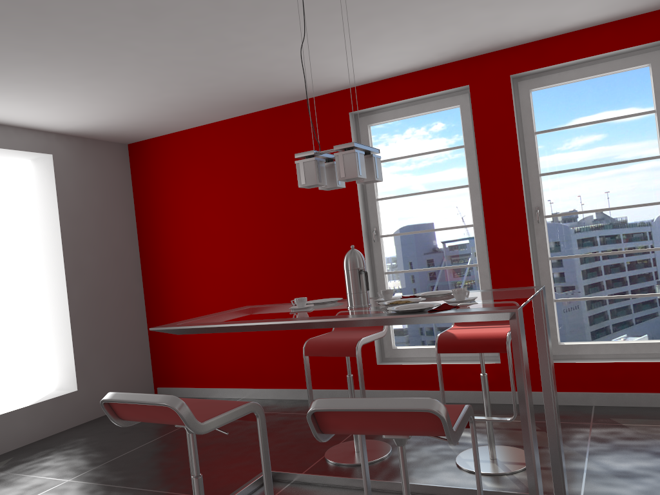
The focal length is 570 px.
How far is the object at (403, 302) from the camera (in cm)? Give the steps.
Endpoints: (377, 303), (425, 300)
True span ≈ 21.3 cm
Span in the image = √((425 − 377)² + (303 − 300)²) = 48 px
Depth = focal length × true span / span in the image = 570 × 21.3 / 48 = 252.9 cm
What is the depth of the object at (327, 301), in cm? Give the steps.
Endpoints: (306, 302), (342, 299)
True span ≈ 19.3 cm
Span in the image = √((342 − 306)² + (302 − 299)²) = 36 px
Depth = focal length × true span / span in the image = 570 × 19.3 / 36 = 305.6 cm
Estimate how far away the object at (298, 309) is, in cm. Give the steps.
Endpoints: (289, 308), (313, 308)
True span ≈ 12.1 cm
Span in the image = 313 − 289 = 24 px
Depth = focal length × true span / span in the image = 570 × 12.1 / 24 = 287.4 cm
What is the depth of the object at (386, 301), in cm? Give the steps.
Endpoints: (374, 300), (401, 298)
True span ≈ 12.7 cm
Span in the image = √((401 − 374)² + (300 − 298)²) = 27 px
Depth = focal length × true span / span in the image = 570 × 12.7 / 27 = 268.1 cm
